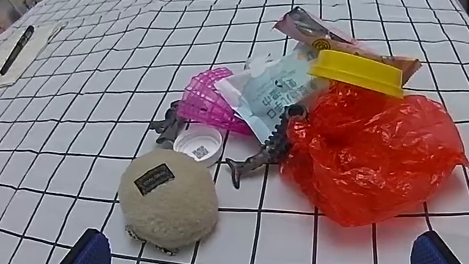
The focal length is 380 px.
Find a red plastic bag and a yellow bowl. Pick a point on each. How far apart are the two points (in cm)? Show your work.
Red plastic bag: at (368, 155), depth ~ 22.8 cm
Yellow bowl: at (344, 67), depth ~ 24.1 cm
Offset across the image ~ 5.8 cm
Depth offset = 24.1 - 22.8 = 1.3 cm
Straight-line distance = sqrt(offset across the image**2 + depth offset**2) = sqrt(5.8**2 + 1.3**2) = 5.9 cm
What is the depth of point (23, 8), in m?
1.431
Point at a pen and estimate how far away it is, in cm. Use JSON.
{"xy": [28, 31], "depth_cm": 55.4}
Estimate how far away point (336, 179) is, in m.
0.214
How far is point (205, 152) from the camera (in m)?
0.307
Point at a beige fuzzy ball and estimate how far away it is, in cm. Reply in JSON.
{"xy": [167, 194], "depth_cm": 22.8}
